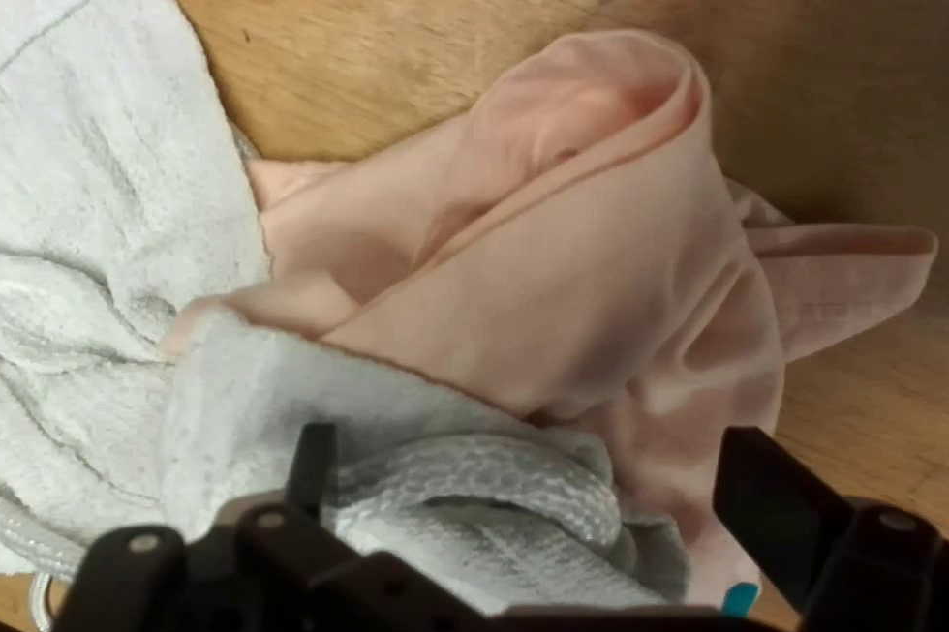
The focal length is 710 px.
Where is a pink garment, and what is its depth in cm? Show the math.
Position in the image: (535, 257)
Opposite edges: (499, 406), (672, 44)
Apparent span = sqrt((672 - 499)**2 + (406 - 44)**2) = 401 px
Real span ~ 9.4 cm
Distance = focal length * real span / apparent span = 710 * 9.4 / 401 = 16.6 cm
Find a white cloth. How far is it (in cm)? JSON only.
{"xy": [58, 216], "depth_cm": 24.2}
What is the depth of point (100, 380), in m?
0.250
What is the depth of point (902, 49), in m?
0.175
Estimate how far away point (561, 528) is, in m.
0.158
